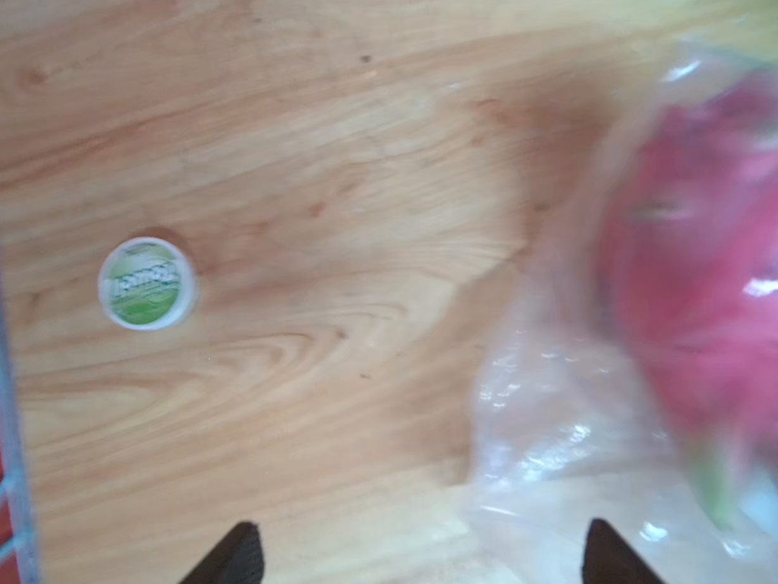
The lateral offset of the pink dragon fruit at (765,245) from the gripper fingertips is 10.3 centimeters to the right.
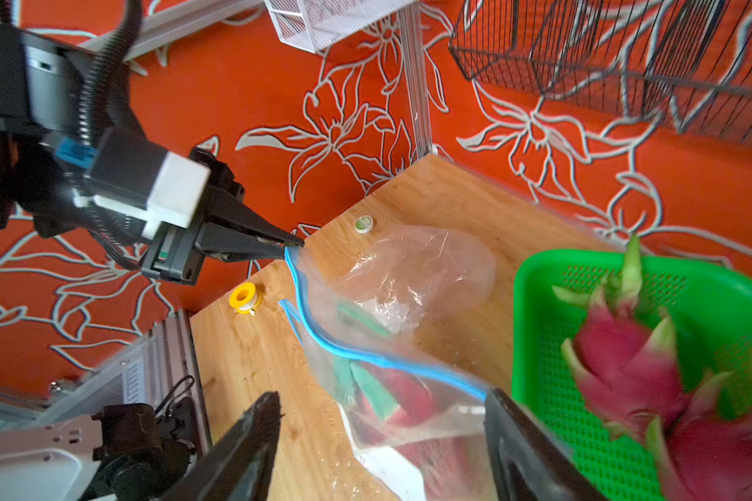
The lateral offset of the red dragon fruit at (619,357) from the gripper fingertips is 26.5 centimeters to the right.
